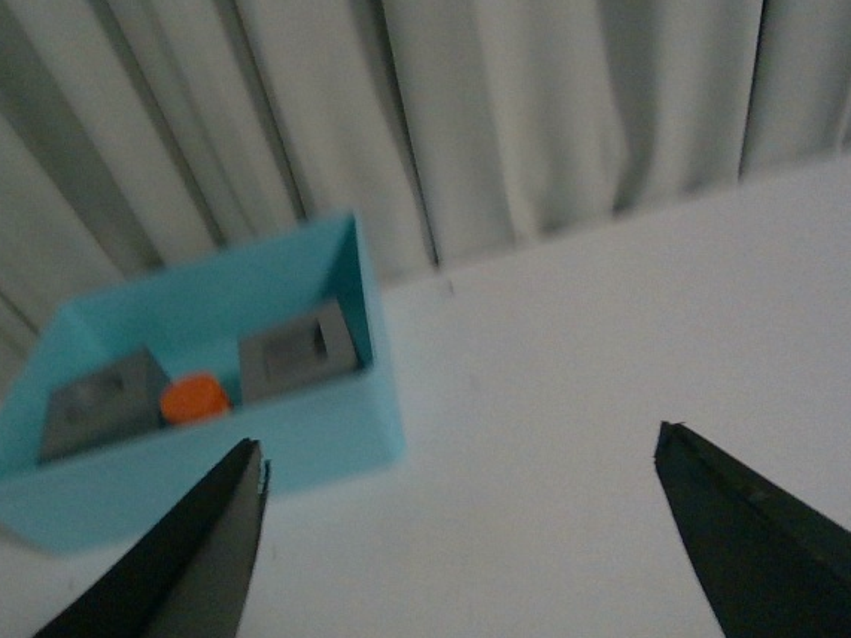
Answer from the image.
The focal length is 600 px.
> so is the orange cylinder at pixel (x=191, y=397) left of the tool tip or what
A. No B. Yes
B. Yes
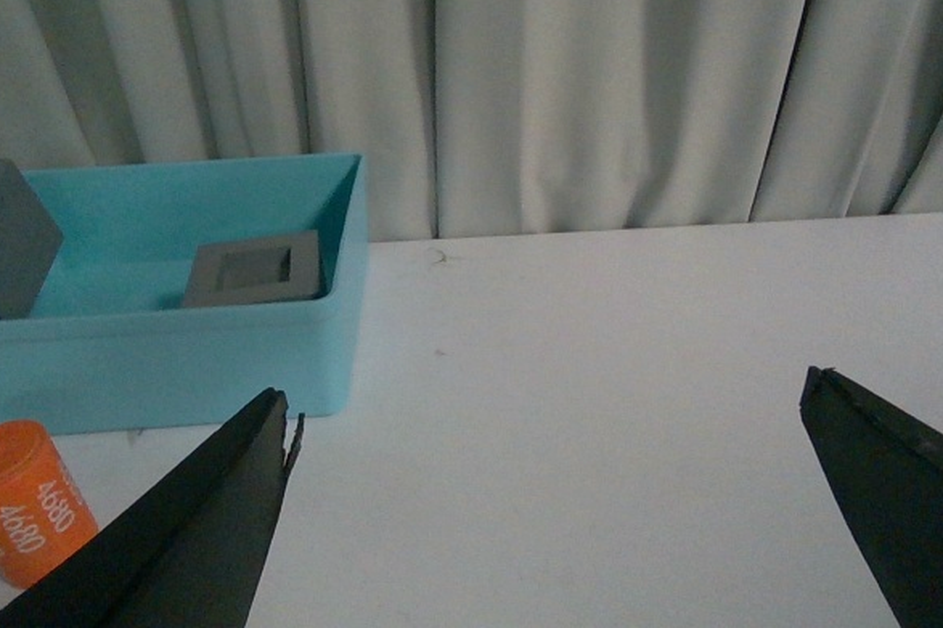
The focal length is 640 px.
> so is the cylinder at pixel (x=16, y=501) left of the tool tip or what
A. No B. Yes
B. Yes
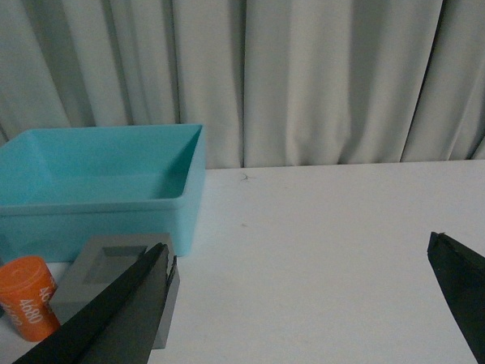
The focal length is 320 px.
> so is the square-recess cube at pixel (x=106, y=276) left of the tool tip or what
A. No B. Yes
B. Yes
